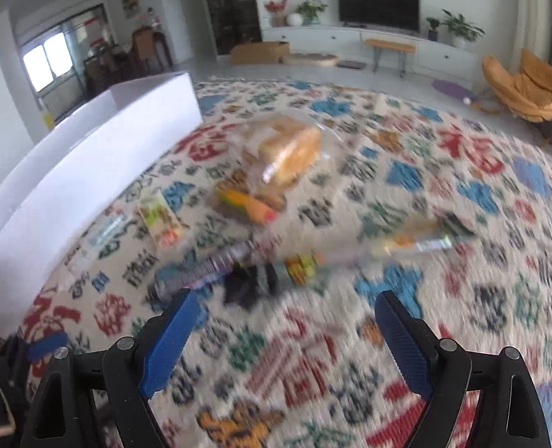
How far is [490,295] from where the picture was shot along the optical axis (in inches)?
5.93

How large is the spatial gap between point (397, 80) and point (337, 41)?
80.6 centimetres

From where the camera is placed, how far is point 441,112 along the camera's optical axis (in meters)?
0.35

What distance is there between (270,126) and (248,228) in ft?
0.36

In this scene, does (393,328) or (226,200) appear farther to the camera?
(226,200)

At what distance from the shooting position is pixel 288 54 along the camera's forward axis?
7.683 feet

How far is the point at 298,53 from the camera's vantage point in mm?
2340

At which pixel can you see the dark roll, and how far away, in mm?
(202, 272), 188 mm

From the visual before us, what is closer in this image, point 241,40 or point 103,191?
point 103,191

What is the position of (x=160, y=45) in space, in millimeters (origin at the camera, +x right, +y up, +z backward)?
(-1897, 2890, -2991)

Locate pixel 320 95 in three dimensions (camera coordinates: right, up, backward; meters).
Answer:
(0.081, 0.239, -0.419)

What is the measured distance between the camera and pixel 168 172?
1.045ft

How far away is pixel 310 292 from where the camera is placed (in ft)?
0.61

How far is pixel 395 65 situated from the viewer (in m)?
1.89

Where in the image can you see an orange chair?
[528,88]

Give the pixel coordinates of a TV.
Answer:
(377, 7)

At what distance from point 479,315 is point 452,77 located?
2.61 metres

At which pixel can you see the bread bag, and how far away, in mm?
(288, 153), 239 mm

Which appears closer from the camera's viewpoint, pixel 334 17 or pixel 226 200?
pixel 226 200

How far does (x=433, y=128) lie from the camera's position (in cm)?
31.6

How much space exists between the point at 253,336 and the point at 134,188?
0.869 feet
